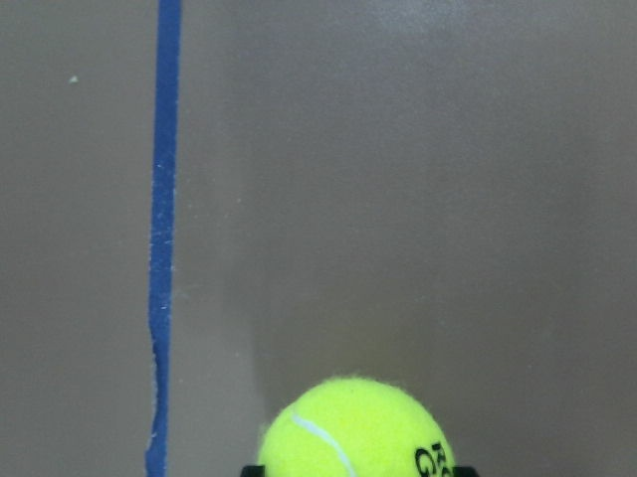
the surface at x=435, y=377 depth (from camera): 0.183 m
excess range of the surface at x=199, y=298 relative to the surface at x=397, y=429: 0.048 m
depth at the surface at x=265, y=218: 0.187 m
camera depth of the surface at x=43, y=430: 0.203 m
